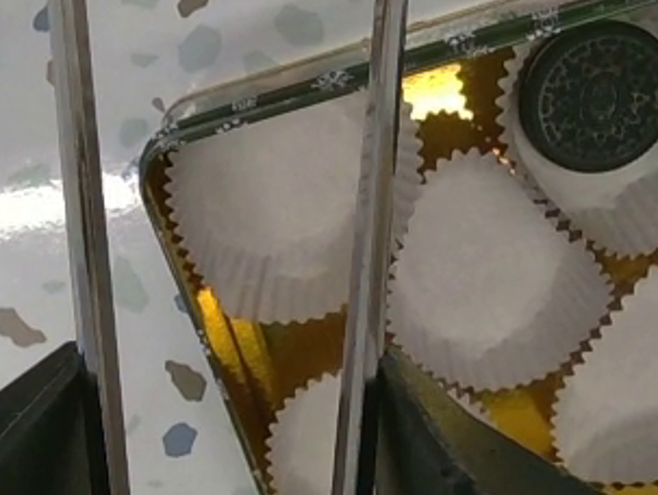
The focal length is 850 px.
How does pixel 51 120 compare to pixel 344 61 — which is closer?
pixel 344 61

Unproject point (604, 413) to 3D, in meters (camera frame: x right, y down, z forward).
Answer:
(0.093, 0.056, 0.293)

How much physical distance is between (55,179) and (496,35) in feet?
0.486

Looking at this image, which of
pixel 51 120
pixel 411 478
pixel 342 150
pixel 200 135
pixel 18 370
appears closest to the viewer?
pixel 411 478

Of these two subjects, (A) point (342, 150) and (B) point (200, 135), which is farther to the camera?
(A) point (342, 150)

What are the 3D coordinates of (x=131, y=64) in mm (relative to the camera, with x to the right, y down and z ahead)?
(-62, -58, 261)

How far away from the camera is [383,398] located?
0.417ft

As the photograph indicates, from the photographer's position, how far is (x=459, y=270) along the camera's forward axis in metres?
0.263

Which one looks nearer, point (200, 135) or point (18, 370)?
point (200, 135)

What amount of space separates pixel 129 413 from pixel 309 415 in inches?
2.95

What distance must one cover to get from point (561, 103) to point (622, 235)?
0.149 ft

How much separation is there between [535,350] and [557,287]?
24mm

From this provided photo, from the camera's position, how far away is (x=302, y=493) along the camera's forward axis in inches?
11.27

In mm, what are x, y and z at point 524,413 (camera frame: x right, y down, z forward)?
(64, 55, 285)

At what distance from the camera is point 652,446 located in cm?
30.3

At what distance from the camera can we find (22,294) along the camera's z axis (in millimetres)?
289

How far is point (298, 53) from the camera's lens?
0.263 metres

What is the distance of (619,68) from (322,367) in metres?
0.128

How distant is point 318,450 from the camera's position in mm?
281

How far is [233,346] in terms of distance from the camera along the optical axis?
26.2cm

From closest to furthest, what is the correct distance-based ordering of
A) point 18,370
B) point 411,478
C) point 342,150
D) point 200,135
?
1. point 411,478
2. point 200,135
3. point 342,150
4. point 18,370

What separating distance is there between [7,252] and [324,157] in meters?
0.118

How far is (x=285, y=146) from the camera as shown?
24.2cm
